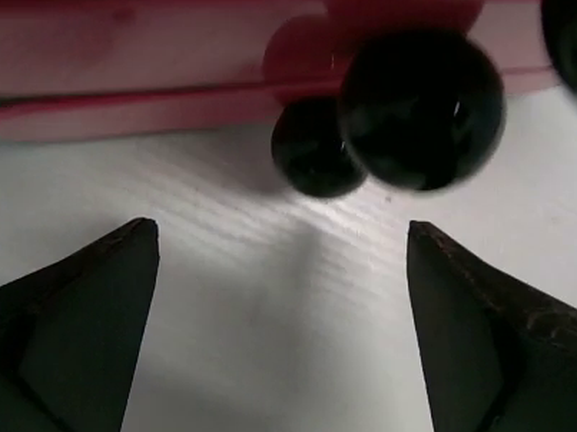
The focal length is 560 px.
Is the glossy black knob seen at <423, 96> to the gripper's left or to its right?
right
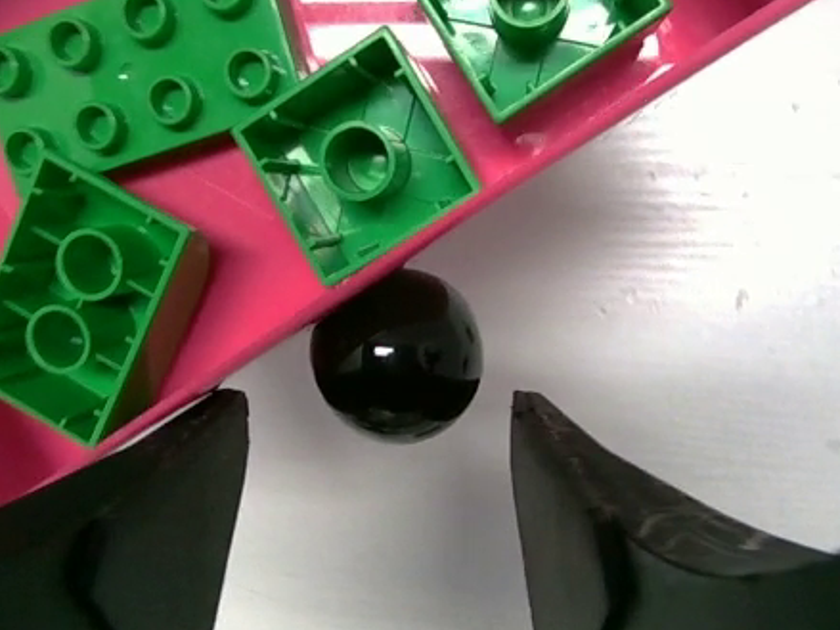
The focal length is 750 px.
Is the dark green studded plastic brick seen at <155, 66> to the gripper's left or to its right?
left
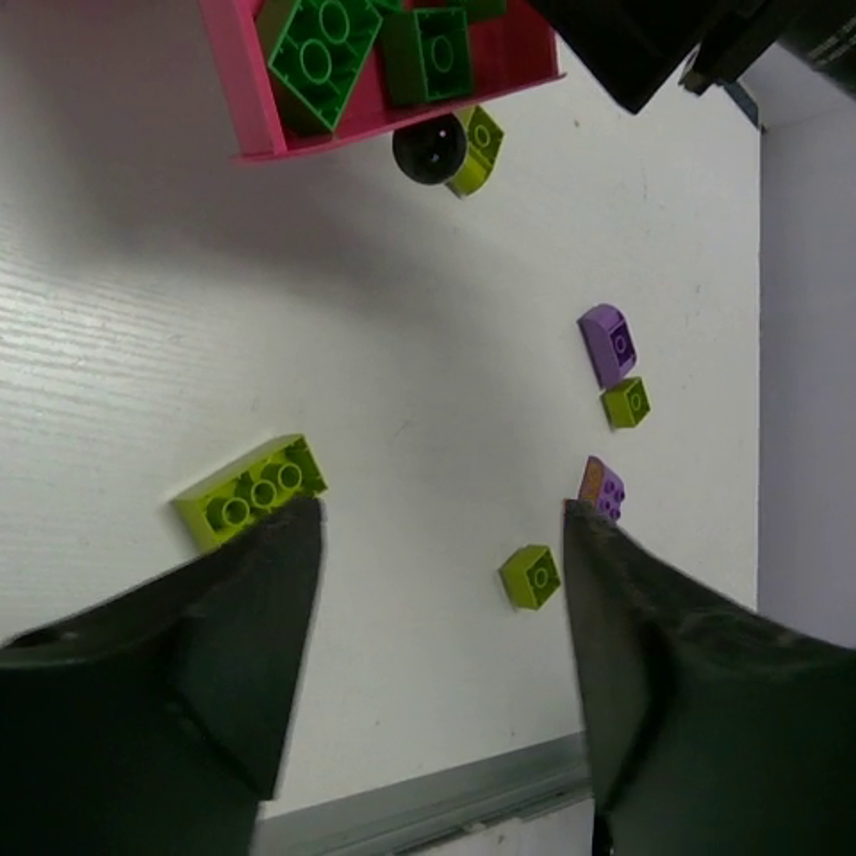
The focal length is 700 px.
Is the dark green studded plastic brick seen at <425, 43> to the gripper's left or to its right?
left
